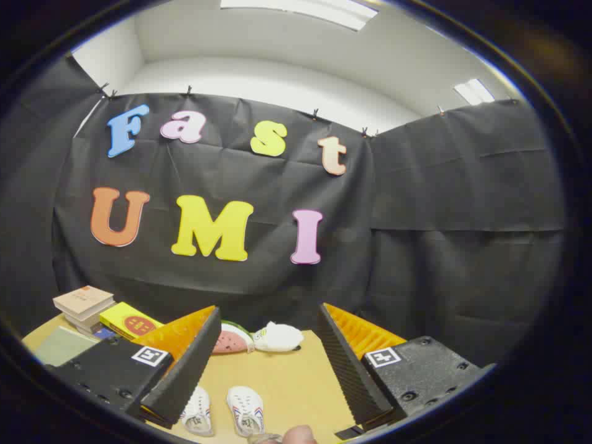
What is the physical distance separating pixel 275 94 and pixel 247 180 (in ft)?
2.488

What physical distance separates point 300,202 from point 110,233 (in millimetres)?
1000

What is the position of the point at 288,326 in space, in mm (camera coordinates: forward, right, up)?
(654, -18, -451)

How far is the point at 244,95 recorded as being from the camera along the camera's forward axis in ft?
3.213

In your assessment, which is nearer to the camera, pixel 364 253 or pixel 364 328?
pixel 364 328

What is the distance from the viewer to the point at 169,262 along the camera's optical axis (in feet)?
2.468

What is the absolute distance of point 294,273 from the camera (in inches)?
38.13

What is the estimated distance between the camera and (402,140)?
0.951 meters

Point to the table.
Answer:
[292, 383]

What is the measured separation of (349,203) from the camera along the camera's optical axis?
1105mm

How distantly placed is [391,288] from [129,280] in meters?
1.290

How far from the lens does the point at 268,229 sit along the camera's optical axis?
3.131 ft

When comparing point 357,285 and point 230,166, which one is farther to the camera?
point 357,285

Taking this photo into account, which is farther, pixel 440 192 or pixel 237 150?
pixel 237 150

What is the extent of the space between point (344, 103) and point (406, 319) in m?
1.647

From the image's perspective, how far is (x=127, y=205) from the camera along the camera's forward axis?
700 millimetres

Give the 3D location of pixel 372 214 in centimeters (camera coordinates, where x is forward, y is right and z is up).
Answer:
(112.2, 45.3, 4.9)

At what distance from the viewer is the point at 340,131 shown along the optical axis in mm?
1168
